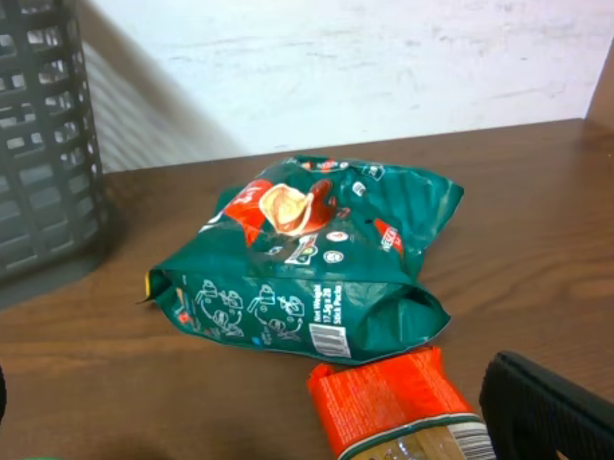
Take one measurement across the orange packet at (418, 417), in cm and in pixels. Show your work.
True size ≈ 8.1 cm
Edges: (326, 432), (472, 409)
Size in pixels = √((472 - 326)² + (432 - 409)²) = 148 px
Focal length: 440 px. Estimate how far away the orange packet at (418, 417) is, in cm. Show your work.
Depth = focal length × true size / size in pixels = 440 × 8.1 / 148 = 24.1 cm
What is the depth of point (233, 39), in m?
0.54
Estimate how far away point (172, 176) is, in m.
0.59
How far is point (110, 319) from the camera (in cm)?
36.4
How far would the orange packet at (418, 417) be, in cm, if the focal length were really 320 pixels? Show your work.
Depth = focal length × true size / size in pixels = 320 × 8.1 / 148 = 17.5 cm
